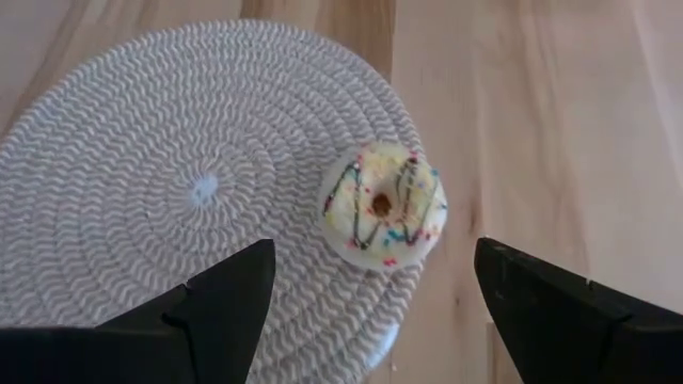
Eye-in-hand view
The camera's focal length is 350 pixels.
sensor-to-white-iced donut at (x=384, y=206) distance (inches) ... 4.9
nearer the camera, the spot at pixel (x=522, y=149) or the spot at pixel (x=388, y=25) ... spot at pixel (x=522, y=149)
est. distance the white-iced donut at (x=384, y=206) to the spot at pixel (x=12, y=123) (inches) ... 7.4
3D dist the spot at pixel (x=260, y=101) to the spot at pixel (x=205, y=85) (inches) ... 1.2
measured distance the spot at pixel (x=551, y=338) to the spot at pixel (x=522, y=149) (inches) ... 4.2
the spot at pixel (x=12, y=123) distance to camera (inches) ... 6.7
distant one of the spot at pixel (x=551, y=338), the spot at pixel (x=205, y=85) ... spot at pixel (x=205, y=85)
